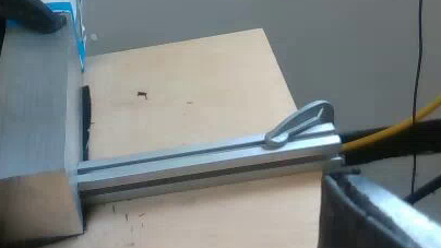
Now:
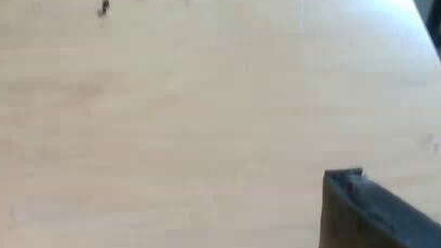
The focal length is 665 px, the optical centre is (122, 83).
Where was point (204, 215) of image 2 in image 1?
out of view
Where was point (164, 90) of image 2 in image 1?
out of view
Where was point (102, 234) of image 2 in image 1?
out of view
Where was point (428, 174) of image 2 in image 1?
out of view
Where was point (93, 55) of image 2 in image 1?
out of view
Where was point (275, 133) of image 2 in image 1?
out of view
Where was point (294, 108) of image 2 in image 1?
out of view
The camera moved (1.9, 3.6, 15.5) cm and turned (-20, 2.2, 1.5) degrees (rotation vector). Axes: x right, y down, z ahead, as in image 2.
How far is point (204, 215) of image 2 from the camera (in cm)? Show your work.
Match in image 1: out of view, so can't triangulate
Depth ≈ 29.8 cm
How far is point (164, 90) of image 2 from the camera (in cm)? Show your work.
Match in image 1: out of view, so can't triangulate
Depth ≈ 34.1 cm
